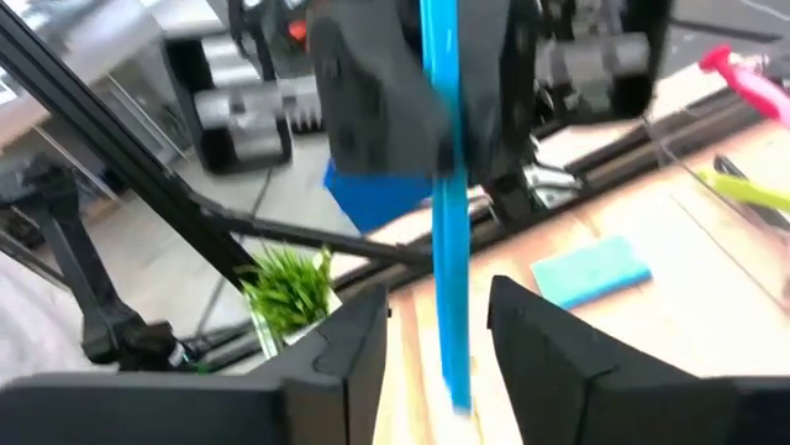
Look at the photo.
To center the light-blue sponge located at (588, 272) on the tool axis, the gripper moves 0.189 metres to the right and 0.138 metres down.
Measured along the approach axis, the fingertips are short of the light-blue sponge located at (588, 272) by 0.275 metres.
